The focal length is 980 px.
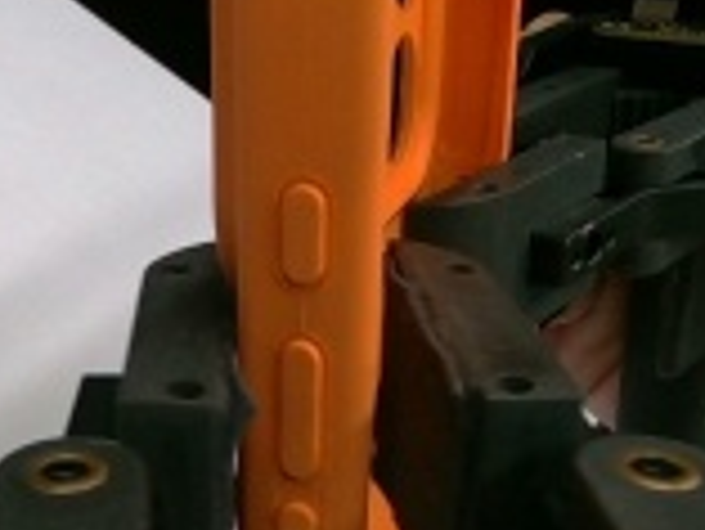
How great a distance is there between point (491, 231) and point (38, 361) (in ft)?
0.778

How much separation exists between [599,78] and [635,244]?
0.177 feet

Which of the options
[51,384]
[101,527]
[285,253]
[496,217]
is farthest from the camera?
[51,384]

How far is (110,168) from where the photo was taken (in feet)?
1.452

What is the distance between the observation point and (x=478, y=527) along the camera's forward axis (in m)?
0.079

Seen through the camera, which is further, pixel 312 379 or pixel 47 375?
pixel 47 375

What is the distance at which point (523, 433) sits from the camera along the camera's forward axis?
7.8 centimetres

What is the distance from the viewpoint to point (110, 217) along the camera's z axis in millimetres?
414

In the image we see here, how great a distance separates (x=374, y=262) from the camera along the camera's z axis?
0.292ft

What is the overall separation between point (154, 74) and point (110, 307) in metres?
0.210

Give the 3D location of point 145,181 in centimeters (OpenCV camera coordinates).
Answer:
(-9.7, -3.8, 44.9)

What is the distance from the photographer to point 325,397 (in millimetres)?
92

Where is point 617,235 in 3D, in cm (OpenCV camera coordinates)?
(3.8, -0.4, 14.6)

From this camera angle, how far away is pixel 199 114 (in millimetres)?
531

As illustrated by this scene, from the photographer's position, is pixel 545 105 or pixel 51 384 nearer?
pixel 545 105

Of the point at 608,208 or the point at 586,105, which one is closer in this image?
the point at 608,208

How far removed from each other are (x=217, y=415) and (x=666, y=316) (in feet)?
0.408

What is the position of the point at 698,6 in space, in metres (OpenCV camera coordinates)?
(0.068, -0.051, 0.206)

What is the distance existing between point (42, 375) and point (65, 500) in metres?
0.268

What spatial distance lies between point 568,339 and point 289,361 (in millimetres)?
148

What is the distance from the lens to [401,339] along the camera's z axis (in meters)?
0.094

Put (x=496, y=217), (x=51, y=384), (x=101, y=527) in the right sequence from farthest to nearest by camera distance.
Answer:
(x=51, y=384) → (x=496, y=217) → (x=101, y=527)

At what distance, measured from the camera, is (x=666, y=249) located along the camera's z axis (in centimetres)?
15.8
